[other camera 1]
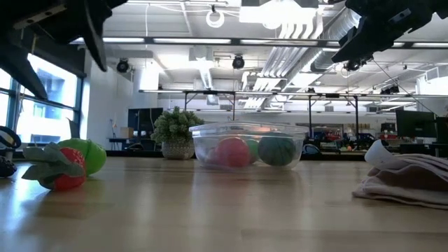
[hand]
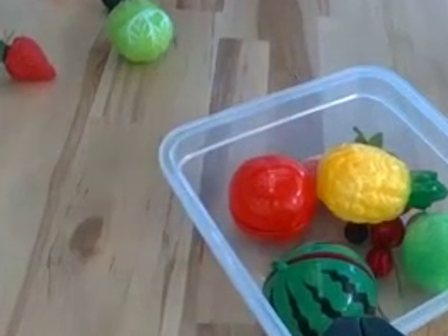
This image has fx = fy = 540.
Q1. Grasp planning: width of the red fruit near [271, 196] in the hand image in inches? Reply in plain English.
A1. Close to 2.2 inches.

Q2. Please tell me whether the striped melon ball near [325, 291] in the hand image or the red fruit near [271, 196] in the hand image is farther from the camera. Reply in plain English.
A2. The red fruit is more distant.

